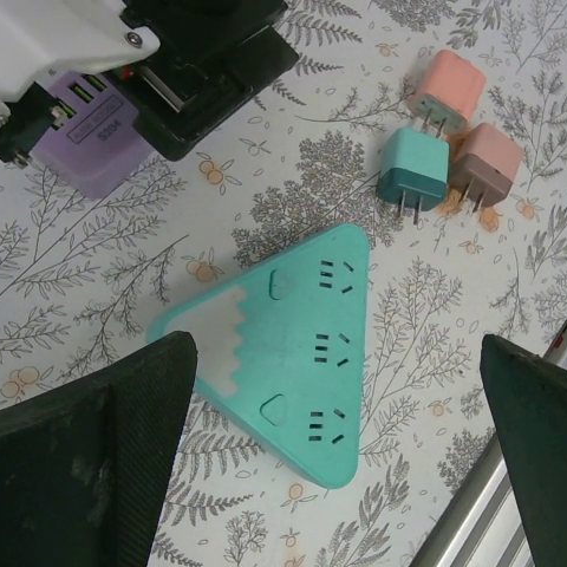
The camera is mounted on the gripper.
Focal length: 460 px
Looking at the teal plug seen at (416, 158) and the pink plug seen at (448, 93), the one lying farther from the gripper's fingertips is the pink plug.
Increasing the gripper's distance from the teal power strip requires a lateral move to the right.
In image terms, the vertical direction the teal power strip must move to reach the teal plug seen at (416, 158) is up.
